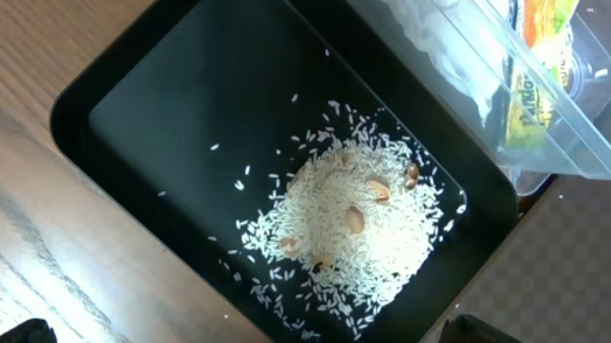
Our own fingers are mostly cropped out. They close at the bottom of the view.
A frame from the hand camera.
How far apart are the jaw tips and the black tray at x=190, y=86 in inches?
about 9.1 inches
